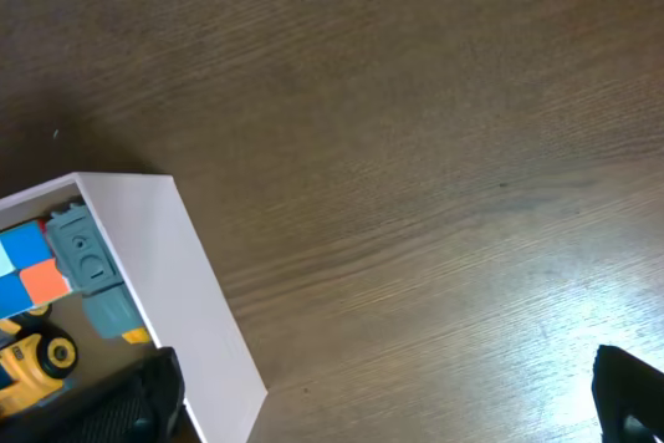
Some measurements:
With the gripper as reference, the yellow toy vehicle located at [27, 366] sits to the left.
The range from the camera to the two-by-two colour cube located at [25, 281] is 25.2 cm.
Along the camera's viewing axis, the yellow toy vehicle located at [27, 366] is 27.2 cm out.
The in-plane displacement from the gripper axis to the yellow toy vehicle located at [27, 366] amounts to 23.9 cm to the left and 13.1 cm down.
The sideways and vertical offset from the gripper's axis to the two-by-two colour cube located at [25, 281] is 22.3 cm to the left and 6.8 cm down.
